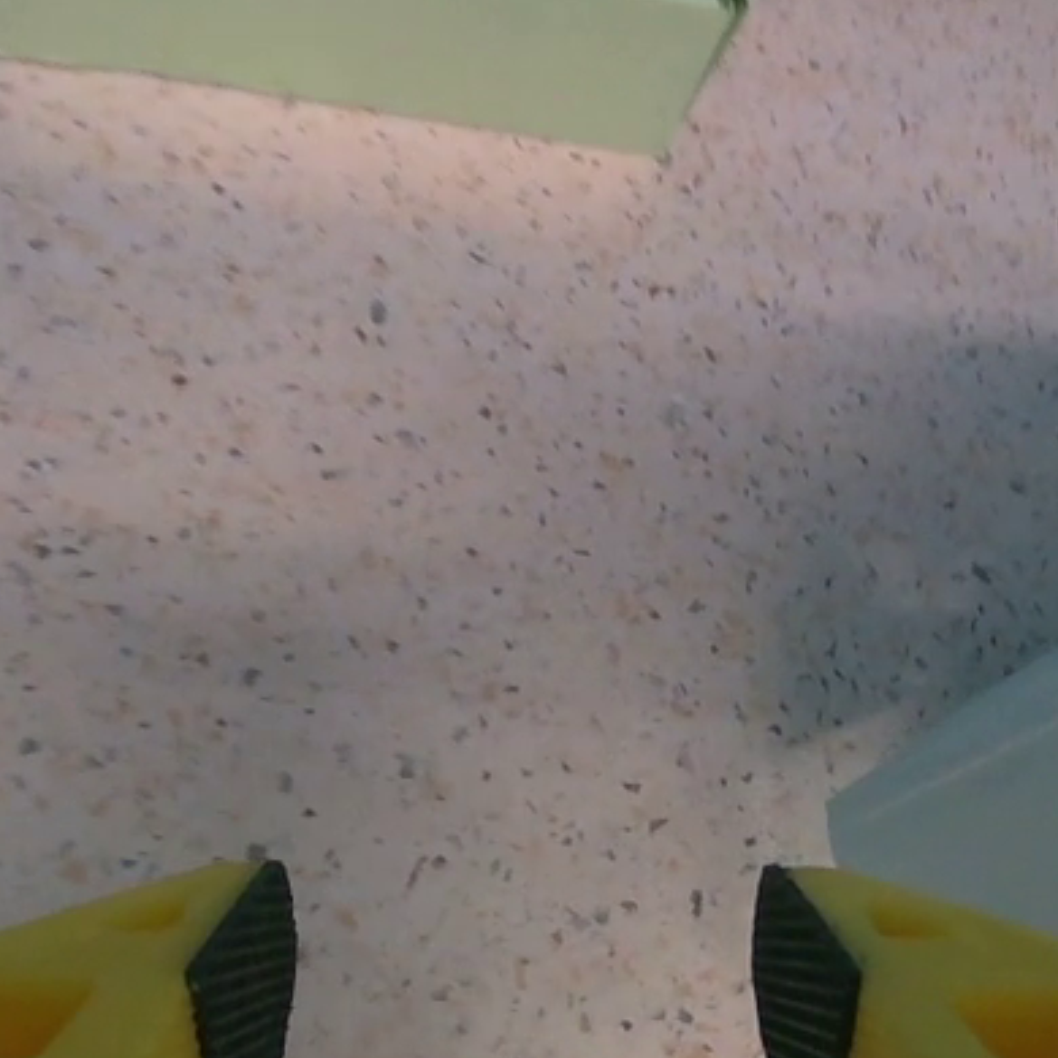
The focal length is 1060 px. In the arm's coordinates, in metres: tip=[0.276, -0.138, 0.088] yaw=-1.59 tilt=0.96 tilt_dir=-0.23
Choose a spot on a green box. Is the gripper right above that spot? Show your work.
Green box: pixel (568, 12)
Where the gripper would land: (379, 972)
Offset right in the picture ≈ 0.021 m
Offset up in the picture ≈ 0.177 m
Picture right, in the arm's axes = (cos(yaw), sin(yaw)) = (cos(-1.59), sin(-1.59)) = (-0.019, -1.000)
Picture up, in the arm's axes = (-sin(yaw), cos(yaw)) = (1.000, -0.019)
Move = offset right × picture right + offset up × picture up = 0.021 × (-0.019, -1.000) + 0.177 × (1.000, -0.019) = (0.177, -0.024) m
New position = tip + move = (0.276, -0.138) + (0.177, -0.024) = (0.453, -0.162) m
Length of the move = √(0.177² + (-0.024)²) = 0.179 m
Lined up (within 0.02 m)? 0.179 ≥ 0.02, so no
